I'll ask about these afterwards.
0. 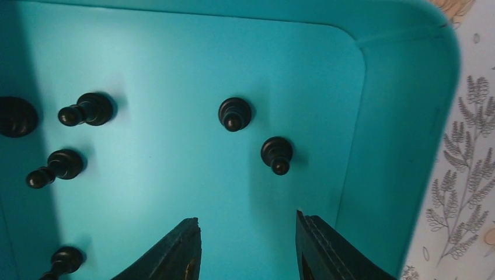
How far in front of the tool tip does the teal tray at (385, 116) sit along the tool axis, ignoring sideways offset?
Looks like 2.2 cm.
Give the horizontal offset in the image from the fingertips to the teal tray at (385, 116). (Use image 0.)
5.1 cm to the right.
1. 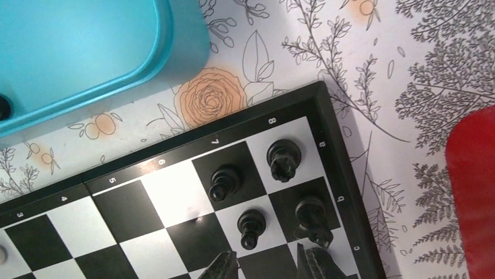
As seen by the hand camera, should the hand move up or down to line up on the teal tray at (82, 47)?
It's up.
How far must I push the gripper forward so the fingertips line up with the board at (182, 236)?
Something like 6.0 cm.
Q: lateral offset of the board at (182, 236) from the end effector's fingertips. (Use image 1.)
Estimate: 5.3 cm to the left.
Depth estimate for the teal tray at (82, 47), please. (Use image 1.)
Maybe 15.5 cm.
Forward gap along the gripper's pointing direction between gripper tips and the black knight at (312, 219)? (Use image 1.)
4.4 cm.
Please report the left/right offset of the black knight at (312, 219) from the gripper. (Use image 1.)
That's 1.9 cm to the right.
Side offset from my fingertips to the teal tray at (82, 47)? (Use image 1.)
10.5 cm to the left, roughly.
